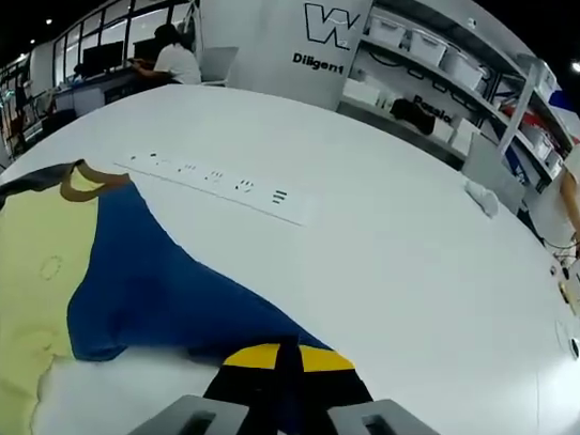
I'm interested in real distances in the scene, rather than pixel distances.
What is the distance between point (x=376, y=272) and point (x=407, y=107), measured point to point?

Approximately 177 centimetres.

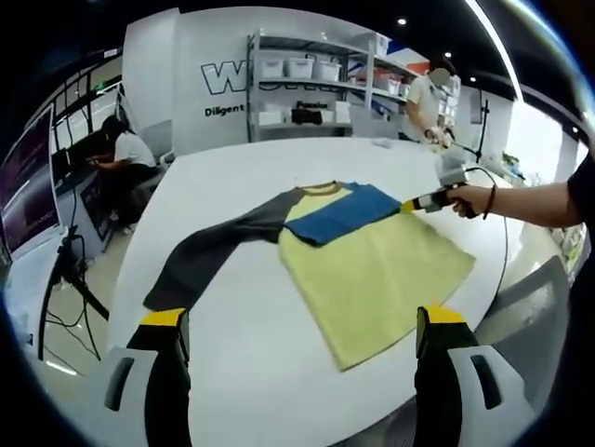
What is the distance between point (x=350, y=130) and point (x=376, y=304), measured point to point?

Approximately 296 centimetres.

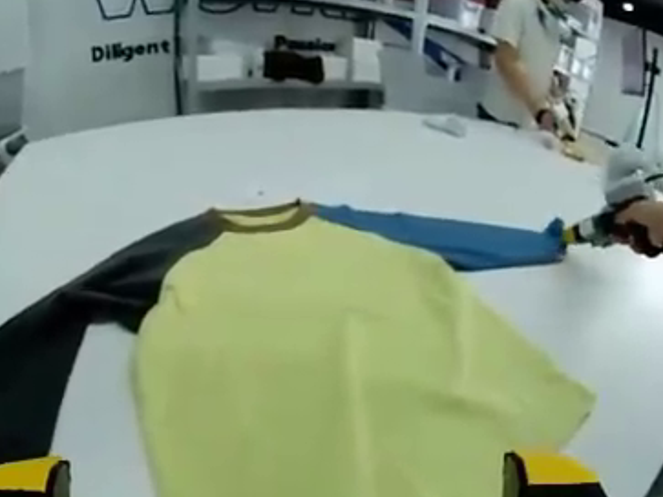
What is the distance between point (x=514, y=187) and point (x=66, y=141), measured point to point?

Approximately 107 centimetres.

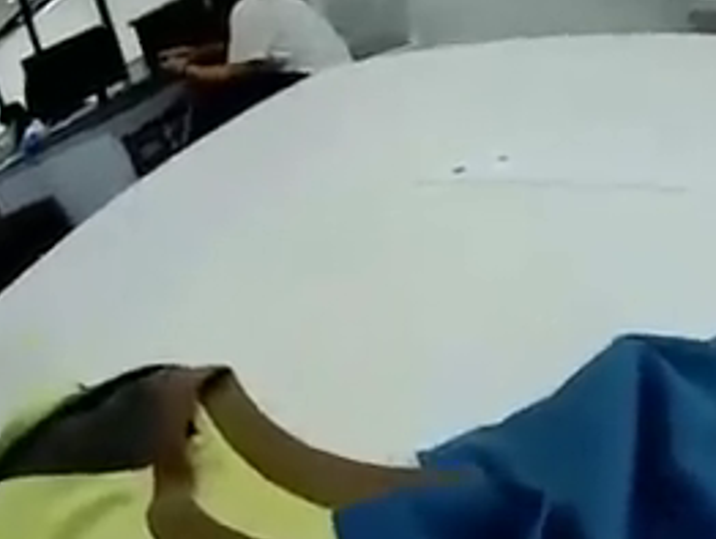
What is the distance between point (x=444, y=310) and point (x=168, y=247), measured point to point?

Approximately 28 centimetres.

